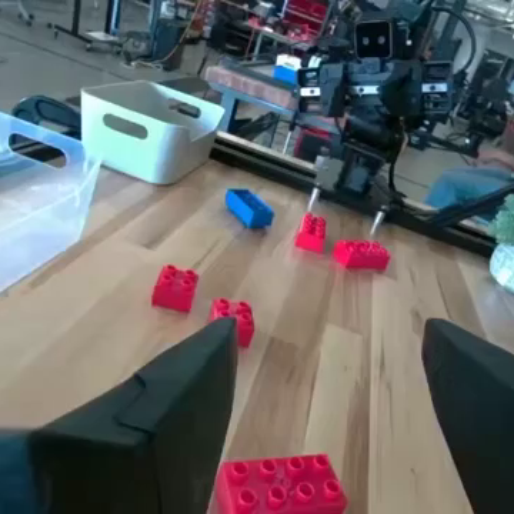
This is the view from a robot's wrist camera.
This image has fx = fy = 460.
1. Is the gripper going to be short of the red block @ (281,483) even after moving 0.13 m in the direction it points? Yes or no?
no
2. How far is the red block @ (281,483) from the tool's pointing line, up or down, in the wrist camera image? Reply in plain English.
Shift 0.141 m down to line up.
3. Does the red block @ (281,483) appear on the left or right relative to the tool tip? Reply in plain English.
Left for the red block @ (281,483).
